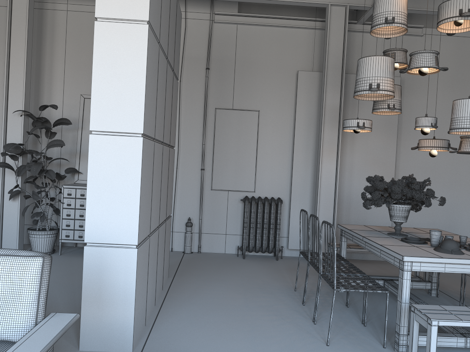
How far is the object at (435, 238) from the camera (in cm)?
365.9
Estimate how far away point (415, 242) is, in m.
3.828
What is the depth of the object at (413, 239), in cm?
386.5
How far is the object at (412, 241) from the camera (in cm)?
384.1
